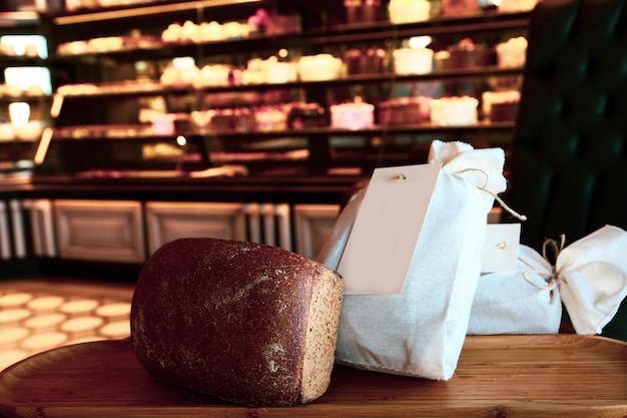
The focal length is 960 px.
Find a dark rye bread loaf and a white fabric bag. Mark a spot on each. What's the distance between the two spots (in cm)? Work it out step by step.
Dark rye bread loaf: pixel (236, 321), depth ~ 88.9 cm
White fabric bag: pixel (430, 276), depth ~ 95.9 cm
Difference in the image plane ~ 19.1 cm
Depth difference = 95.9 - 88.9 = 7.0 cm
Straight-line distance = sqrt(difference in the image plane**2 + depth difference**2) = sqrt(19.1**2 + 7.0**2) = 20.3 cm
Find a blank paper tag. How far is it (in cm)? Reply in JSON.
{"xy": [387, 229], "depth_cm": 99.8}
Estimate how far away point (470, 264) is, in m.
0.983
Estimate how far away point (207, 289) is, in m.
0.905
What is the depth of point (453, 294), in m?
0.955
